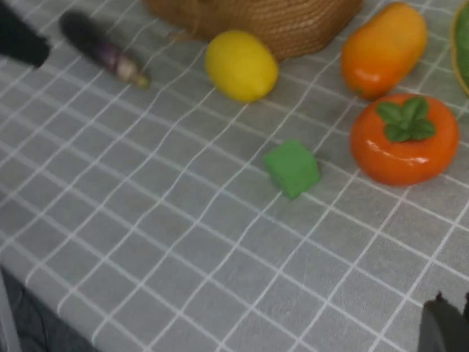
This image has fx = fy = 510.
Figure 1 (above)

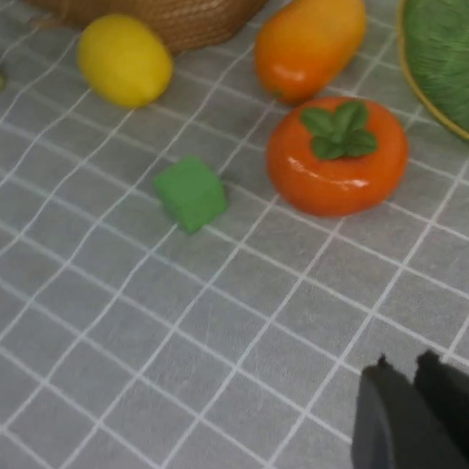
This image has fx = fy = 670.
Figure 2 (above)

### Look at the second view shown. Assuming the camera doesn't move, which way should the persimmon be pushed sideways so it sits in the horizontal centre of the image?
left

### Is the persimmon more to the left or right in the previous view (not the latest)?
right

